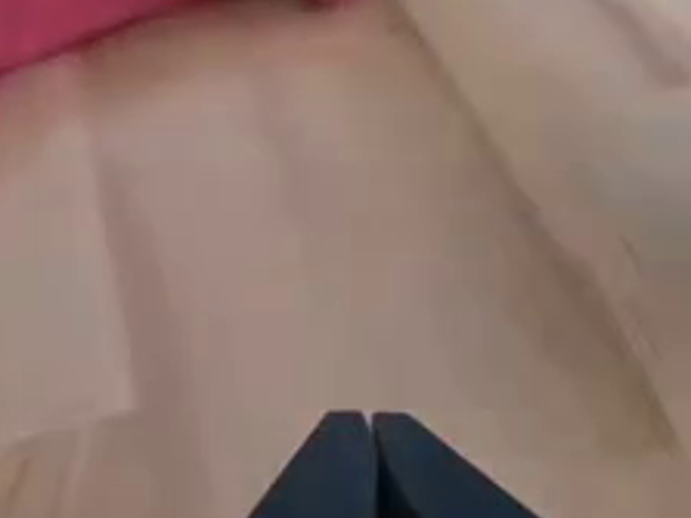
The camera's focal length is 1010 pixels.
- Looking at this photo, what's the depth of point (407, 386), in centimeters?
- 29 cm.
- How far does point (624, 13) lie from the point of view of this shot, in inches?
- 16 in.
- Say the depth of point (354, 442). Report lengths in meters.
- 0.10 m.
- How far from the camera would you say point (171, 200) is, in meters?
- 0.35 m.
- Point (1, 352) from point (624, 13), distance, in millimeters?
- 274 mm.
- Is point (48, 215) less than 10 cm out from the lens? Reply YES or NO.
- NO.
